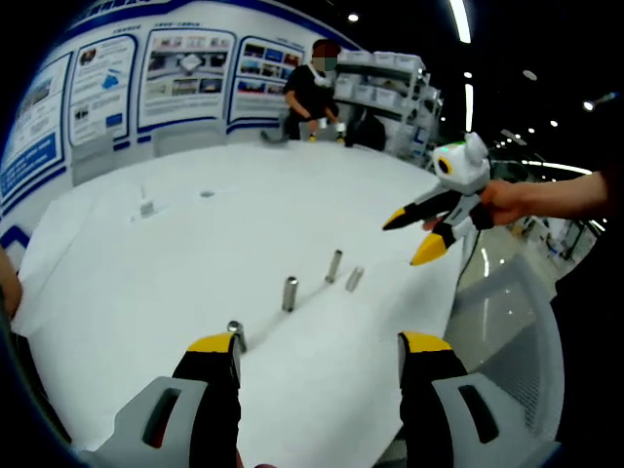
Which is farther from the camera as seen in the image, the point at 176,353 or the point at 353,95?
the point at 353,95

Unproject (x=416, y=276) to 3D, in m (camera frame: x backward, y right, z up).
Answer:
(-0.365, 0.197, -0.073)

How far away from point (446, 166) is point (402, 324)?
23.4 centimetres

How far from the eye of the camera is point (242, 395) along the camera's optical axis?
158mm

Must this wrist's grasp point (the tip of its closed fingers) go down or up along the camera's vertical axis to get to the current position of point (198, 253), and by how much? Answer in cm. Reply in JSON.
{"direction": "up", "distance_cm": 3.4}

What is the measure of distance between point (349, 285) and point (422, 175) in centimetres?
125.4

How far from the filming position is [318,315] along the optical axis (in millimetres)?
265

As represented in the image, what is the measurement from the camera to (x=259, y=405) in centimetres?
15.4

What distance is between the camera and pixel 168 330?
0.192 m

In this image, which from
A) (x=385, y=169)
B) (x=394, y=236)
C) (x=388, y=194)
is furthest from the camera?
(x=385, y=169)

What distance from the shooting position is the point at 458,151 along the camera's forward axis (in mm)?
206

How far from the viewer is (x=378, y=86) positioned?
9.672 feet

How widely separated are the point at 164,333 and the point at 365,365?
0.823ft

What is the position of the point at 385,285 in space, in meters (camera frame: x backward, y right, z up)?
(-0.334, 0.120, -0.079)

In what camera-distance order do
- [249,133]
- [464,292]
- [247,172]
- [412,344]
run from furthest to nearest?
[249,133]
[247,172]
[464,292]
[412,344]

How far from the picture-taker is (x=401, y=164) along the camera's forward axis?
1396 millimetres

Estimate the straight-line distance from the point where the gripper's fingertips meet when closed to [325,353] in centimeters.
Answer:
13.1

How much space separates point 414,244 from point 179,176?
73.1 centimetres

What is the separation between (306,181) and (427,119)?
3127 millimetres

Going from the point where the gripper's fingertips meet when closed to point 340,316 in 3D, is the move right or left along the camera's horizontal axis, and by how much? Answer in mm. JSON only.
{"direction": "right", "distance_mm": 31}

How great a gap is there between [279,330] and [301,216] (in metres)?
0.283

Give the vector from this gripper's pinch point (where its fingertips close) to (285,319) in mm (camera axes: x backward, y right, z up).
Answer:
(-135, -42, -45)

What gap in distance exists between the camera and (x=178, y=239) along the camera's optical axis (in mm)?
328

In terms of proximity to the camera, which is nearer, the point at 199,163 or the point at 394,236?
the point at 394,236

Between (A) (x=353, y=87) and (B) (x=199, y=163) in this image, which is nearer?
(B) (x=199, y=163)

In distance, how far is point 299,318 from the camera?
10.07 inches

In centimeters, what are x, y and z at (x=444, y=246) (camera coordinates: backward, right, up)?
(-20.4, 14.7, -0.8)
